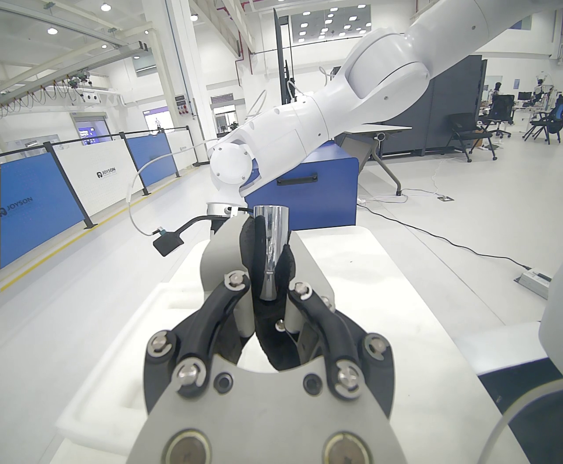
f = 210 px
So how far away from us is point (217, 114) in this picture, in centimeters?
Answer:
696.5 centimeters
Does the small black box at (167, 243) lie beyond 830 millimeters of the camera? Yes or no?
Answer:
no
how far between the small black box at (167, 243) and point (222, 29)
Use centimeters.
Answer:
774.4 centimeters
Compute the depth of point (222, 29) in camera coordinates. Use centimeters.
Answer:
546.0 centimeters
